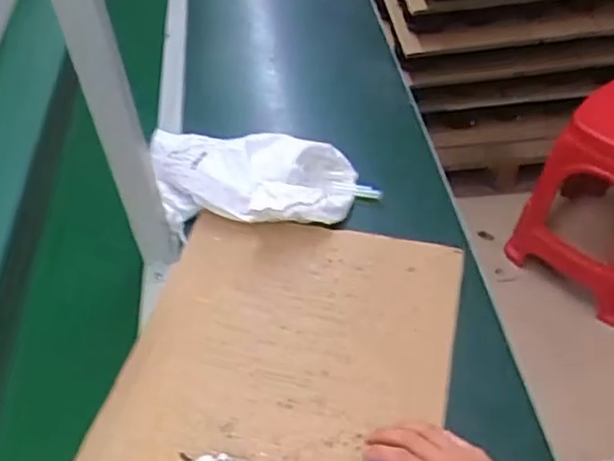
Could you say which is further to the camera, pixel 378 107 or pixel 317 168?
pixel 378 107

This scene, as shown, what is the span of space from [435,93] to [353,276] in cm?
100.3

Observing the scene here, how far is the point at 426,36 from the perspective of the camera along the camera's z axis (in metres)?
1.66

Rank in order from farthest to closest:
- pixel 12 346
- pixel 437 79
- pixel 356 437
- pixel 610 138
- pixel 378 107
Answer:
pixel 437 79
pixel 610 138
pixel 378 107
pixel 12 346
pixel 356 437

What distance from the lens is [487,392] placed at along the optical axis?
27.64 inches

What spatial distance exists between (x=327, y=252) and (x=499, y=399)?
278 mm

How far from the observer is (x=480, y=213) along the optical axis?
6.065 feet

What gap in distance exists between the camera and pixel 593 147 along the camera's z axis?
137.8 cm

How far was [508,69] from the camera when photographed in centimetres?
171.6

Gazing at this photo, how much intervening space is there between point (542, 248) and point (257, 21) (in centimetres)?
97.6

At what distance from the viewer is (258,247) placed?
0.87 metres

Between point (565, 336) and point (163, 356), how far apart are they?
1283 millimetres

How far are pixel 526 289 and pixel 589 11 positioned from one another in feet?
2.28

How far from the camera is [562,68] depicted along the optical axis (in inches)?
66.67

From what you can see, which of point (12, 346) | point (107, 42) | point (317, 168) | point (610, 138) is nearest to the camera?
point (107, 42)

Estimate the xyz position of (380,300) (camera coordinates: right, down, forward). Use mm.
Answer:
(88, 86, 804)

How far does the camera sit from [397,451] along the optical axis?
64.6 cm

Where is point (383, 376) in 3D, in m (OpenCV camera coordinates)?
(0.084, 0.165, 0.743)

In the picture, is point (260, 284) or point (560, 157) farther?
point (560, 157)

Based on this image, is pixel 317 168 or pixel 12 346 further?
pixel 317 168

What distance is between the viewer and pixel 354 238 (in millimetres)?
868

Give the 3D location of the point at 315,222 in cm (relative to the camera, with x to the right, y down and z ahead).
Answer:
(1.0, -1.2, 87.7)

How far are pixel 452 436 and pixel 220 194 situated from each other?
0.42 meters
